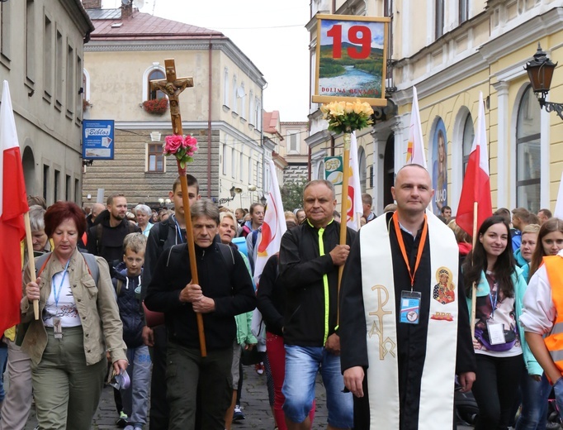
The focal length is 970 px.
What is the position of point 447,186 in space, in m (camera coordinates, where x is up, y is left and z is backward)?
(0.69, -4.01, -23.31)

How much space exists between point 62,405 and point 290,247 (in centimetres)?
183

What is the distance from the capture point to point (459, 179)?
22641 millimetres

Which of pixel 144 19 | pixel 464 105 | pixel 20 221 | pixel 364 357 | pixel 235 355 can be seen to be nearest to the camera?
pixel 364 357

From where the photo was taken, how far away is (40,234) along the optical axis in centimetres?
747

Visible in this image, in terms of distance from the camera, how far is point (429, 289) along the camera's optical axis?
5277mm

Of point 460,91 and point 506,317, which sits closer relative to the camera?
point 506,317

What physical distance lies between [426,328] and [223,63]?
49.8 metres

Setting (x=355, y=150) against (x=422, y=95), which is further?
(x=422, y=95)

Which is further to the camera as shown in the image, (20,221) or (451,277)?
(20,221)

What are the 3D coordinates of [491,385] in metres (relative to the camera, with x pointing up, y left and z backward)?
(-1.17, -1.44, -6.64)

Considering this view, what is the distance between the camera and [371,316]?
527 centimetres

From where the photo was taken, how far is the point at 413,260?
5340mm

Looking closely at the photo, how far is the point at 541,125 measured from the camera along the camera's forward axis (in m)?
17.0

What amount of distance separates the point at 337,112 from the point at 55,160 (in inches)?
818

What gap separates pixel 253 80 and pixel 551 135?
49.0 m

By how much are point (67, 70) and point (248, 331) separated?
74.8 feet

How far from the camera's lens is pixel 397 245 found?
5363 mm

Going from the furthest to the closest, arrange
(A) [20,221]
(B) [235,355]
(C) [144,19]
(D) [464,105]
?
(C) [144,19] → (D) [464,105] → (B) [235,355] → (A) [20,221]

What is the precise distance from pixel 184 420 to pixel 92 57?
1925 inches

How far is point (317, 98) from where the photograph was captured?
2205 centimetres

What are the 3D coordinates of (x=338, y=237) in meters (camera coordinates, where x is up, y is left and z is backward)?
(-0.16, -0.39, -6.72)

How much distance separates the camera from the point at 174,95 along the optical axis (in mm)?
6461
